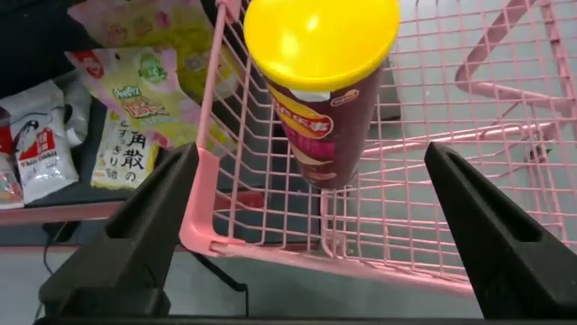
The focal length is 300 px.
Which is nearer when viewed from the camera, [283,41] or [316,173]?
[283,41]

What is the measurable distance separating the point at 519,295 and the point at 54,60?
0.81 meters

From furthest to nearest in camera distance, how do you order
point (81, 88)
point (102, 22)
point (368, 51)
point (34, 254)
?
point (34, 254)
point (81, 88)
point (102, 22)
point (368, 51)

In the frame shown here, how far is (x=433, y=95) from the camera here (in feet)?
3.20

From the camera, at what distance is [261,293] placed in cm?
91.9

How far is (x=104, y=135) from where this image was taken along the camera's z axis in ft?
1.76

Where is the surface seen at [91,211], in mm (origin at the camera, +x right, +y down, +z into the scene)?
(-371, 91, 558)

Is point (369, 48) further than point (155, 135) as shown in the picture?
No

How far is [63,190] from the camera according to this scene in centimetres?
56.4

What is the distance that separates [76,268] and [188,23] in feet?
1.25

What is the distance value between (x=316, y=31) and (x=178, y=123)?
0.31 metres

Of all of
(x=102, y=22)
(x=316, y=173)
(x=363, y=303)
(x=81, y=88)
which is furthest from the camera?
(x=363, y=303)

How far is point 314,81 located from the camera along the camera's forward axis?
0.411ft

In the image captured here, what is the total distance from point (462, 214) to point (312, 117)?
0.09 m

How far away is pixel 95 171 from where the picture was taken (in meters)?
0.53

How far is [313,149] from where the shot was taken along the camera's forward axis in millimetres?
203

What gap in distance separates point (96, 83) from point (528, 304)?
1.510 feet

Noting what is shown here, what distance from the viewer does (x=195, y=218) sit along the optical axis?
21.4 cm

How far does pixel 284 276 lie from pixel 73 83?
73.6cm

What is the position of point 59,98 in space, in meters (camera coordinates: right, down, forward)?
(-0.449, -0.128, 0.579)

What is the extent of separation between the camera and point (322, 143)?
19.0cm

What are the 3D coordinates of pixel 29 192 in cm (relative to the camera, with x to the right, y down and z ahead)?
(-50.6, 5.7, 57.9)

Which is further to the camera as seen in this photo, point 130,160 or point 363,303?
point 363,303
